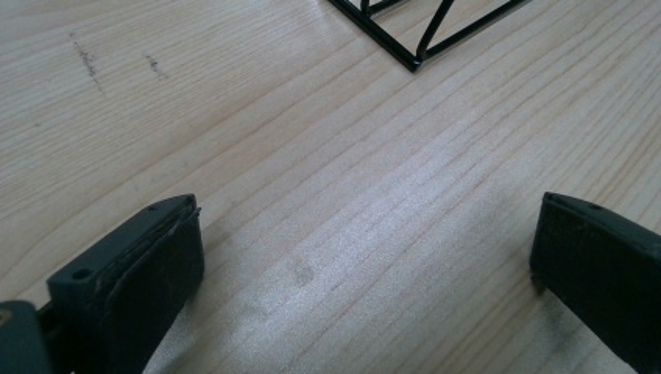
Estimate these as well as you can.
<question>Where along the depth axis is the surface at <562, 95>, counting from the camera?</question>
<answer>About 5.0 in.</answer>
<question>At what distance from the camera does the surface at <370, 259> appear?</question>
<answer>It's roughly 4.0 in from the lens.</answer>
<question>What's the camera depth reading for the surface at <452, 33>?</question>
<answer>That's 5.5 in.</answer>
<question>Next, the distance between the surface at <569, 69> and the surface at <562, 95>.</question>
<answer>0.6 in or so.</answer>
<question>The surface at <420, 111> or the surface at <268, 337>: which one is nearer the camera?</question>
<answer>The surface at <268, 337> is nearer.</answer>
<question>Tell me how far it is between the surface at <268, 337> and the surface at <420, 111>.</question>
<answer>Roughly 3.5 in.</answer>
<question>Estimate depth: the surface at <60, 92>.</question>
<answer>Maybe 5.0 in.</answer>
